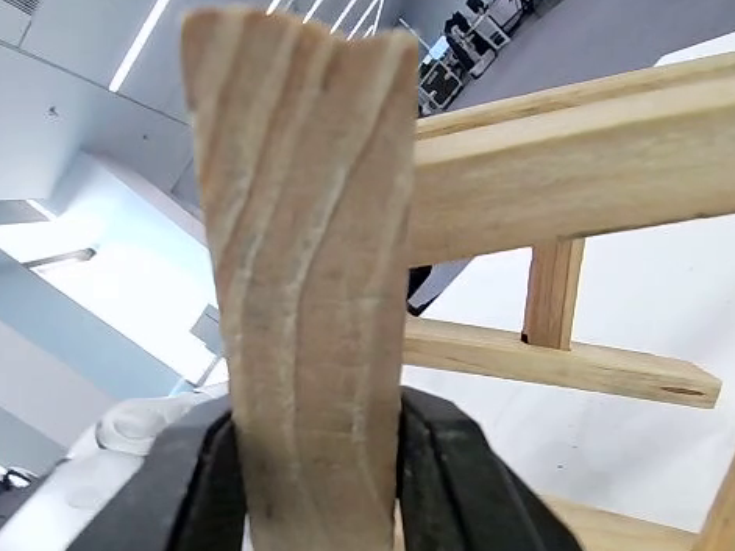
**Question:** Looking at this photo, what's the depth of the point at (333,490), in inches?
**Answer:** From the lens, the point at (333,490) is about 3.2 inches away.

**Question:** Which is the far one, the point at (521,144) or the point at (203,99)?
**Answer:** Given the point at (521,144) and the point at (203,99), the farther one from the lens is the point at (521,144).

**Question:** Depth-wise, the point at (710,183) or the point at (373,233): which comes first?
**Answer:** When the point at (710,183) and the point at (373,233) are compared by distance to the camera, the closer is the point at (373,233).

**Question:** how far apart the point at (203,99) and the point at (521,144)
Measure in inches.
**Answer:** As the crow flies, the point at (203,99) to the point at (521,144) is 2.3 inches.

